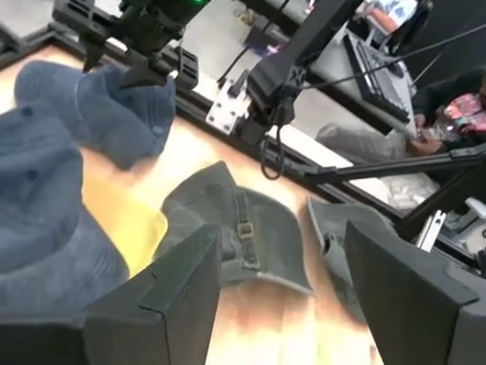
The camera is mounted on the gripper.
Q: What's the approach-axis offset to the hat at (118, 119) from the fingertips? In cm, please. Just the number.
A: 36.3
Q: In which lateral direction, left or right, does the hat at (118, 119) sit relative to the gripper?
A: left
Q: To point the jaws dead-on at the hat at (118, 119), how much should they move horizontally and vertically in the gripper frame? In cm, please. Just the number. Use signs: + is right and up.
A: (-18.0, -4.0)
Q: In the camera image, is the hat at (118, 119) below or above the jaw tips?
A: above
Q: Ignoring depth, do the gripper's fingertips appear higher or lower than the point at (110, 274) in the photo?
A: higher
